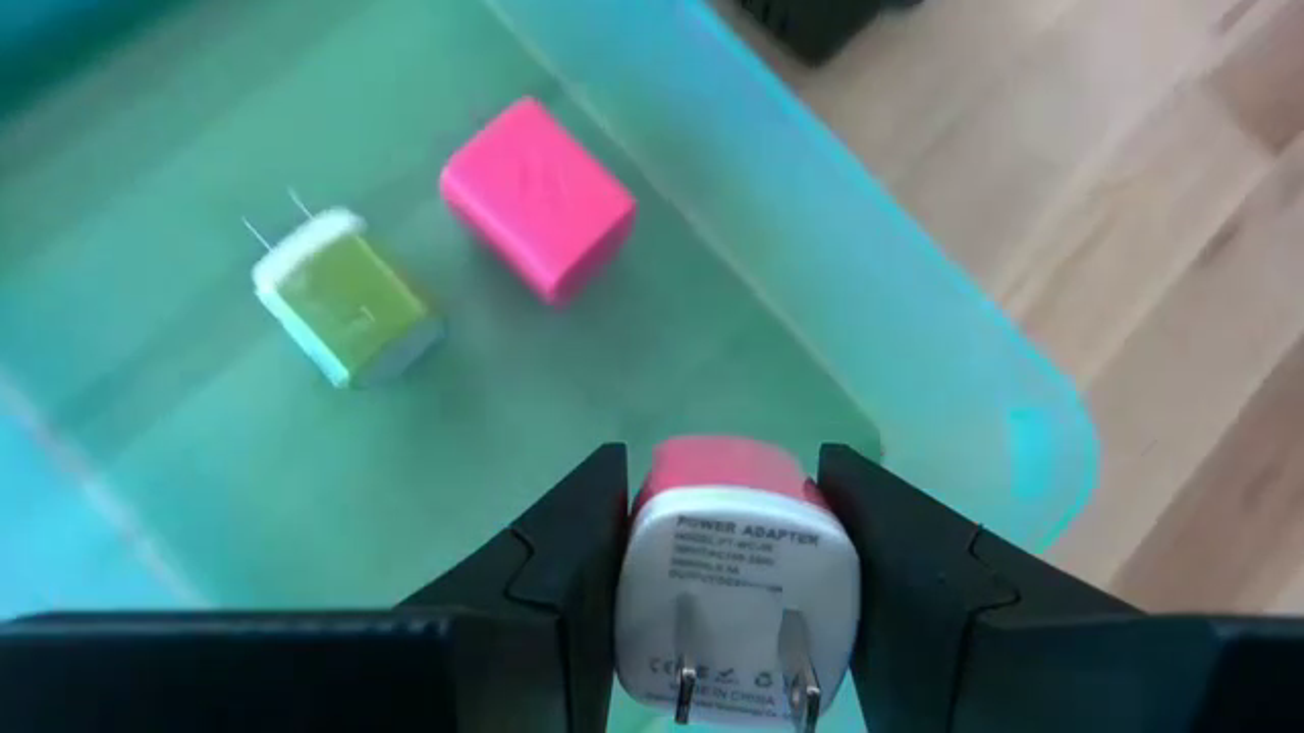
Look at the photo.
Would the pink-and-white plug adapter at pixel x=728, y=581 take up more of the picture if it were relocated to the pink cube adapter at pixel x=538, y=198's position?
no
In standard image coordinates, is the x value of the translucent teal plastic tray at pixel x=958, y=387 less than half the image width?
no
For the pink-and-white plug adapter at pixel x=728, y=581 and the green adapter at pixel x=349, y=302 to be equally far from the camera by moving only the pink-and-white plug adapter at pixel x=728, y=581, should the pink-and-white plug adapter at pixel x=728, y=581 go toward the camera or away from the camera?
away from the camera
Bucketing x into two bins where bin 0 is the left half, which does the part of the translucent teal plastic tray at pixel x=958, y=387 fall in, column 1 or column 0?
column 1
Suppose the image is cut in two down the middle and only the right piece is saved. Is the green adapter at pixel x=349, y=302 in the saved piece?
no
